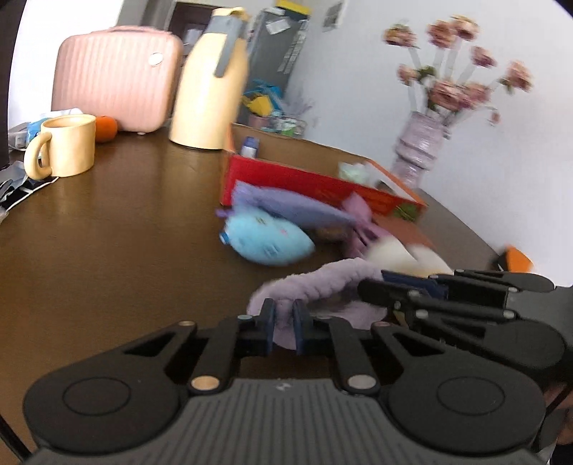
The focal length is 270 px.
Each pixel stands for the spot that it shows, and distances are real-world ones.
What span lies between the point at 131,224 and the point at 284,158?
0.365m

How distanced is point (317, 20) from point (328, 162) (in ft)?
8.651

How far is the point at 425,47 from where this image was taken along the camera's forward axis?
0.867 meters

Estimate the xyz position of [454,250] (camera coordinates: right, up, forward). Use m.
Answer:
(0.355, -0.022, 0.482)

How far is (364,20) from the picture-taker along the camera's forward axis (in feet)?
4.343

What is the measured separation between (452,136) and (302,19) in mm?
2708

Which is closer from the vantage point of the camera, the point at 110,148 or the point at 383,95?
the point at 110,148

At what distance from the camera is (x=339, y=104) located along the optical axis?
163.5cm

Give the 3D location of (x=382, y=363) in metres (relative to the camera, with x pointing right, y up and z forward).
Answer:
(0.032, -0.040, 0.077)

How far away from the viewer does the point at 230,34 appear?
361 millimetres

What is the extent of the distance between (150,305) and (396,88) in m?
1.391

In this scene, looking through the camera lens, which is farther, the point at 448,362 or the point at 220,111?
the point at 220,111

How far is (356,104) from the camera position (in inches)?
56.60

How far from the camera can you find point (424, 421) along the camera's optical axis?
41 mm

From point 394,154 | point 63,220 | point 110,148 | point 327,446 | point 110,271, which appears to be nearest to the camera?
point 327,446

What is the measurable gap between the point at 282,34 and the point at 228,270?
317.7cm

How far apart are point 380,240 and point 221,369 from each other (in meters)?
0.263

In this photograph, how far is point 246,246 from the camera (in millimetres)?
237

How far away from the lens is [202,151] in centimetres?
50.6

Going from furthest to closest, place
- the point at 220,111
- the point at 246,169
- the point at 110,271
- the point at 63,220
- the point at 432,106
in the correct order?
the point at 432,106 > the point at 220,111 > the point at 246,169 > the point at 63,220 > the point at 110,271

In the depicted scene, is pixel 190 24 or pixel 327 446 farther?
pixel 190 24

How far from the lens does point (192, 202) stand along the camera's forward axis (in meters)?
0.326

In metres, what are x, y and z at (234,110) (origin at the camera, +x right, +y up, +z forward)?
(-0.106, 0.271, 0.508)
